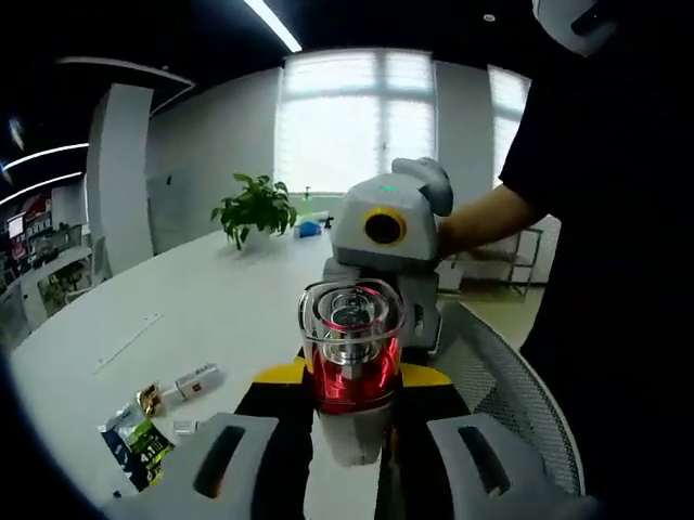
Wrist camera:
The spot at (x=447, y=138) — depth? Roughly 203 cm.
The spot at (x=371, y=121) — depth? Roughly 214 cm.
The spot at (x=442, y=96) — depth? Roughly 188 cm.
